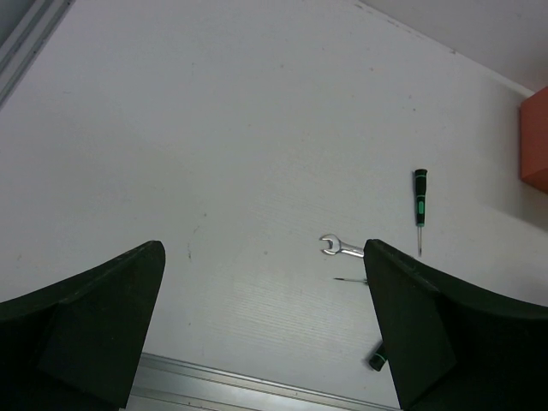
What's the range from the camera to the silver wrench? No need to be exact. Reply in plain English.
I'd say 46 cm.
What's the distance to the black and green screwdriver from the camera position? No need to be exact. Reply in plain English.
The depth is 54 cm.
